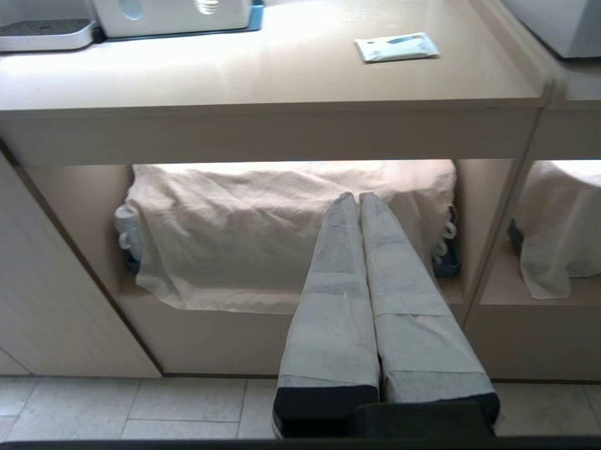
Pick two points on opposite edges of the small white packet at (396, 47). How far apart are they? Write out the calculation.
Actual span ≈ 12.5 cm
Edges: (359, 52), (434, 43)
Apparent span = √((434 - 359)² + (52 - 43)²) = 76 px
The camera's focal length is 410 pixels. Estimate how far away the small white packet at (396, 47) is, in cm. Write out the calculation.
Depth = focal length · actual span / apparent span = 410 · 12.5 / 76 = 67.4 cm
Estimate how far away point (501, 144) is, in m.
0.61
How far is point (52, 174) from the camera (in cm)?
74.4
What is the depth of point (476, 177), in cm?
80.1
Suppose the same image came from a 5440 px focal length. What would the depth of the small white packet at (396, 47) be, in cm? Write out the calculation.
Depth = focal length · actual span / apparent span = 5440 · 12.5 / 76 = 894.7 cm
